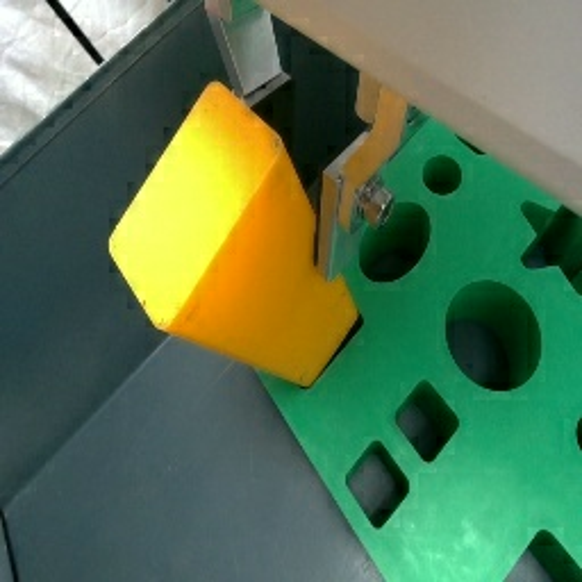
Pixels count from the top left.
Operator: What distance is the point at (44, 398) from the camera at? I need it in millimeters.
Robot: 273 mm
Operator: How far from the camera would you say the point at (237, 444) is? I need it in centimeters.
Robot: 27.1 cm
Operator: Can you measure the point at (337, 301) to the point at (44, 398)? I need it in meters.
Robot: 0.237 m
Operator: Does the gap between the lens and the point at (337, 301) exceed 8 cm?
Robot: Yes
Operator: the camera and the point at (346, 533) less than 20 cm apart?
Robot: No
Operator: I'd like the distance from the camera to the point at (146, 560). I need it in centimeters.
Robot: 25.7 cm
